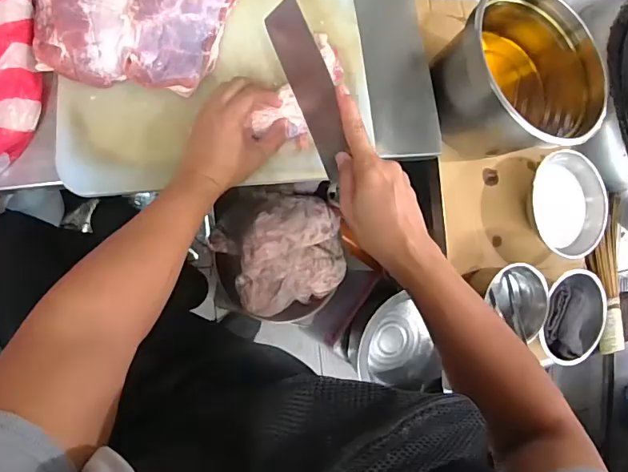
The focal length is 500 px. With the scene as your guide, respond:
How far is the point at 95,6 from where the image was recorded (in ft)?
1.657

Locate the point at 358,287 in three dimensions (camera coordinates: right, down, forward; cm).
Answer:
(11.0, 12.7, 121.3)

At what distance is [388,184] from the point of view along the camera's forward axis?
0.456 metres

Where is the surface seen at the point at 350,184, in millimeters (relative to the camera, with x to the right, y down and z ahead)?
(35, -50, 478)

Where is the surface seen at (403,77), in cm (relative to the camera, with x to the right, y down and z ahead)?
(13.2, -22.6, 67.9)

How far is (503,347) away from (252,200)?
2.177ft

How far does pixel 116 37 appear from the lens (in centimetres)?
51.2

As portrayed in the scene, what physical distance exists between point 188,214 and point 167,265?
6.5 cm

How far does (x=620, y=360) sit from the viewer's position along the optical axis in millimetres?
1523

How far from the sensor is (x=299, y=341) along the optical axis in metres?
1.468

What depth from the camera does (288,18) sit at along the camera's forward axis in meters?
0.491

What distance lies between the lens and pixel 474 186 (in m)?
0.765

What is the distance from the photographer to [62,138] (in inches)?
21.11

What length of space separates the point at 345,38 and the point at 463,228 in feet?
1.115

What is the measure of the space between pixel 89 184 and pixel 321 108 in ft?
0.928

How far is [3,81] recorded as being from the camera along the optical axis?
47.7 cm
